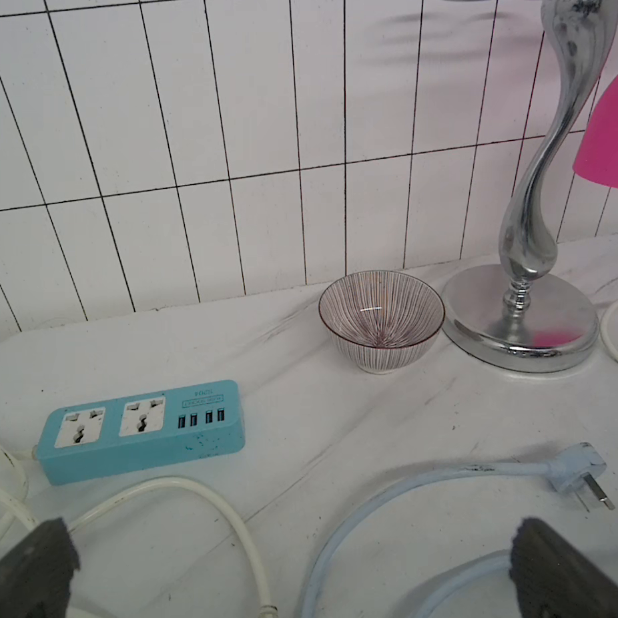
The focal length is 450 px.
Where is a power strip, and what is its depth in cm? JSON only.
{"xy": [125, 434], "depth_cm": 34.1}
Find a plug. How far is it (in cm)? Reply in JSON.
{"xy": [579, 464], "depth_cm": 32.0}
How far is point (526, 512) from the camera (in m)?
0.308
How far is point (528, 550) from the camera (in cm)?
8.7
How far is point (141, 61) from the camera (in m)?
0.408
